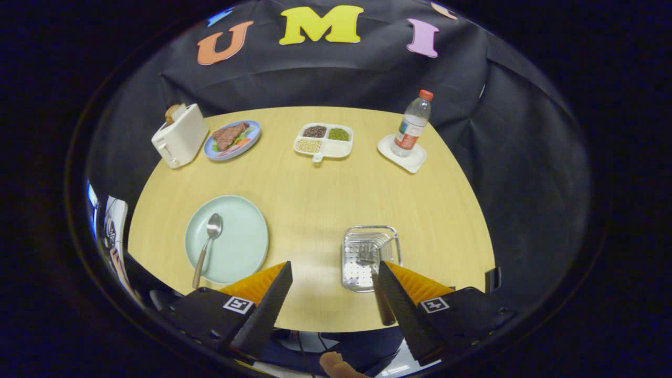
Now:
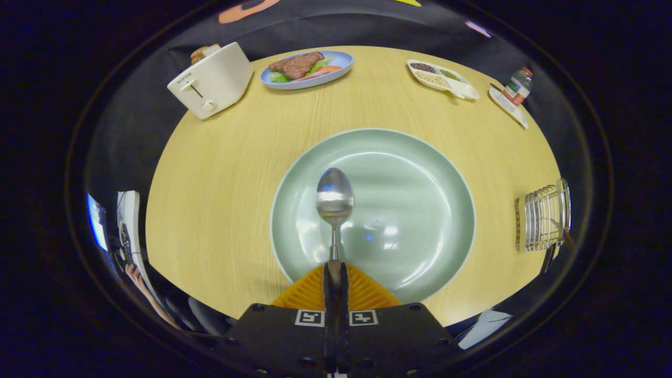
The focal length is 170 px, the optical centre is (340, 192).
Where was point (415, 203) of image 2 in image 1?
[243, 236]
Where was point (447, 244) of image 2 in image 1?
[255, 262]
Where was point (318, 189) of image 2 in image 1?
[208, 222]
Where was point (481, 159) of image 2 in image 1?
[311, 212]
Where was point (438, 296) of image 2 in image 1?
hidden
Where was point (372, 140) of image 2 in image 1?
[231, 201]
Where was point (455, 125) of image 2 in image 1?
[302, 186]
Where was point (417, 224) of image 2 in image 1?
[241, 247]
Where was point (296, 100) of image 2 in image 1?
[217, 169]
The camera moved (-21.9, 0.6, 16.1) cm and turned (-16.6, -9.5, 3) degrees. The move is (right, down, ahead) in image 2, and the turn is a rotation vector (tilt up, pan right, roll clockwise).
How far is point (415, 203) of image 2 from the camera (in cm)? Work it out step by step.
In image 1: (243, 236)
Lens distortion: too large to triangulate
Estimated depth ≈ 16.8 cm
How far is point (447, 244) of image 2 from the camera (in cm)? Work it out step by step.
In image 1: (255, 262)
Lens distortion: too large to triangulate
Estimated depth ≈ 14.8 cm
